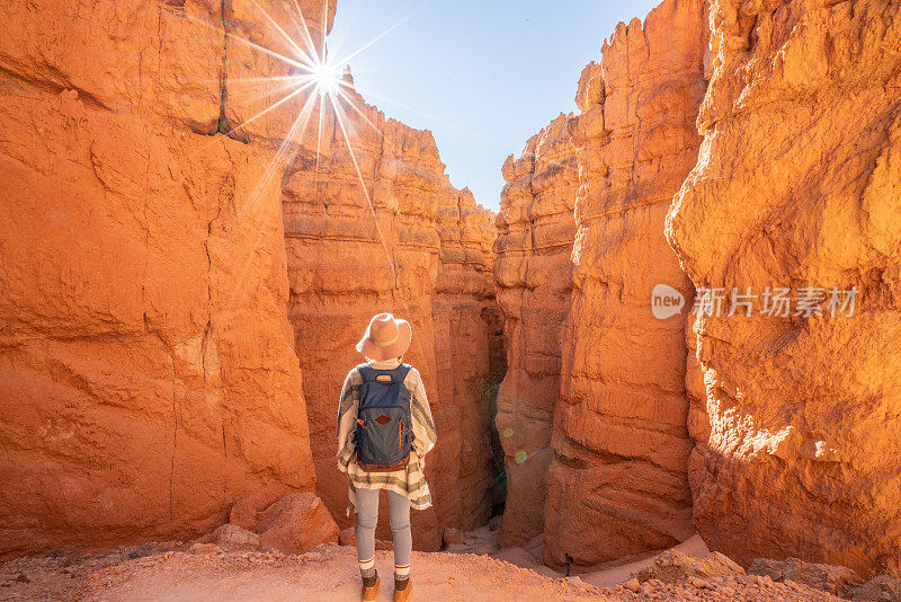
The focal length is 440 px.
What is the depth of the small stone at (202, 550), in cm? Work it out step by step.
Edge pixels: (187, 550), (222, 551)
Real span: about 27.0 cm
Apparent span = sqrt((222 - 187)^2 + (551 - 550)^2) = 35 px
Depth = focal length * real span / apparent span = 440 * 27.0 / 35 = 339.4 cm
